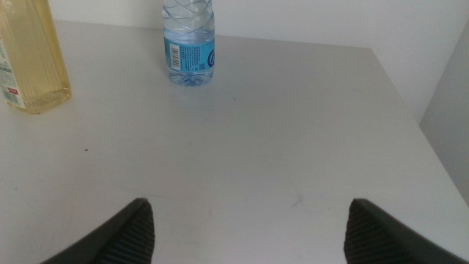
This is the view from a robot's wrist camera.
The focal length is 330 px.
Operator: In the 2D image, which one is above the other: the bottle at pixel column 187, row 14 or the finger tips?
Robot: The bottle at pixel column 187, row 14.
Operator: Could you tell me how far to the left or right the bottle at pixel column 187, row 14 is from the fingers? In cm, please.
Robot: Left 6.3 cm.
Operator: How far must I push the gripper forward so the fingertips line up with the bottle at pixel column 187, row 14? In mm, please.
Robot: About 326 mm.
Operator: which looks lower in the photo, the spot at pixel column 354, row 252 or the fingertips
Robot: The spot at pixel column 354, row 252.
